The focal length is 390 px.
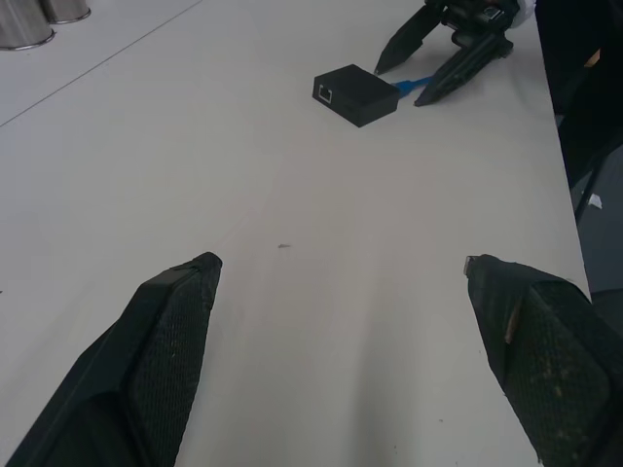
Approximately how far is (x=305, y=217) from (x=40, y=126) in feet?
0.651

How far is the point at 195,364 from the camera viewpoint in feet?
0.272

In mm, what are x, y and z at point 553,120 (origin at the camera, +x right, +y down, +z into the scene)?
(200, -95, 313)

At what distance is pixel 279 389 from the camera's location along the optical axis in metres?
0.156

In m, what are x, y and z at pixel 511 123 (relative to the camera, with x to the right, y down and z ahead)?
(0.160, -0.090, 0.304)

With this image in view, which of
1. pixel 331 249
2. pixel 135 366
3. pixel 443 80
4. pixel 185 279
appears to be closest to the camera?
pixel 135 366

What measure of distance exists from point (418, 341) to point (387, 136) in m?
0.161

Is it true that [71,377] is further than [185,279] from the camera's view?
No

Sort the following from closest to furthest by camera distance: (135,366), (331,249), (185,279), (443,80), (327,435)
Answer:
(135,366) → (185,279) → (327,435) → (331,249) → (443,80)

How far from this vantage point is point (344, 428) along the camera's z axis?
0.487 feet

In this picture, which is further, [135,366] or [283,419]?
[283,419]

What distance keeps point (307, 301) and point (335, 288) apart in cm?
1.6

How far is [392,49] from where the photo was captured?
1.091 feet

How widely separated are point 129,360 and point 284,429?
0.103 meters

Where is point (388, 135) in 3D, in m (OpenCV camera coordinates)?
(0.057, -0.073, 0.282)

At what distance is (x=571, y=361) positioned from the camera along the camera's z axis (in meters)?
0.062

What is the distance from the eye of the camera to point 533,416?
0.234 feet

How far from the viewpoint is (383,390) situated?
16.0 centimetres

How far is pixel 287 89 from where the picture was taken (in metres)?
0.316

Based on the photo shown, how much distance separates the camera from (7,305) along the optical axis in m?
0.170

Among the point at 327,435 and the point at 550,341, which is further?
the point at 327,435

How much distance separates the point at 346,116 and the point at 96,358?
0.265m

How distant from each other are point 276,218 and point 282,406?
0.104 m
